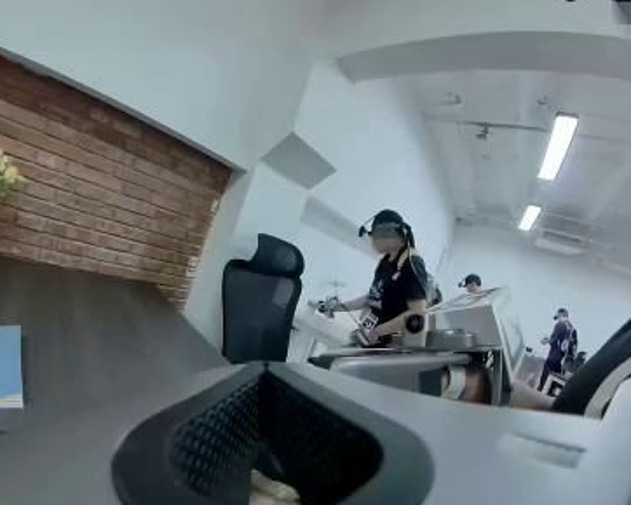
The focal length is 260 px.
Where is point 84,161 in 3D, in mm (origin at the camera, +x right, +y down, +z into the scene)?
(-843, -345, 709)

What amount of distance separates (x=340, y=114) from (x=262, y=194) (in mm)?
589

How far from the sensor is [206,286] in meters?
1.177

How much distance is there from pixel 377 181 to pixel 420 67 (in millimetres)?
1209

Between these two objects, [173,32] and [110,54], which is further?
[173,32]

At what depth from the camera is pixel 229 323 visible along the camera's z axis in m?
1.005

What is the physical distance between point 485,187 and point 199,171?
432.8 cm

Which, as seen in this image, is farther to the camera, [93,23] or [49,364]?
[93,23]

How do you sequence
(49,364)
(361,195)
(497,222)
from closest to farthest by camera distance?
(49,364) → (361,195) → (497,222)

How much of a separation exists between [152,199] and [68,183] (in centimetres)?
35.3

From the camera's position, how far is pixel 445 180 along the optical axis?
4.061m

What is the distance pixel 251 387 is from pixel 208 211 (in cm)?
126.3

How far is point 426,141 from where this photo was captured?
3.018 m

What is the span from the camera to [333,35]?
1.175m

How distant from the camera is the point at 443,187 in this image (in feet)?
13.281

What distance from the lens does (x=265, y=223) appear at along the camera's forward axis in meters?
1.289

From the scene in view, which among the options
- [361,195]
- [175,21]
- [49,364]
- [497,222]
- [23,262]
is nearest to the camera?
[49,364]

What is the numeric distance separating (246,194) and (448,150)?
3228 mm

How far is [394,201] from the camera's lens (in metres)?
2.634

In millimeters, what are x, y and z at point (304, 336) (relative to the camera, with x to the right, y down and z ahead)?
(-84, 735, 2240)

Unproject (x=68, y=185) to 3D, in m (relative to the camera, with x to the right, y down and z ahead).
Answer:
(-0.893, -0.248, 0.685)

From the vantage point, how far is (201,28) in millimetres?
793

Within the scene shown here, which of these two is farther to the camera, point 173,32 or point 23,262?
point 173,32
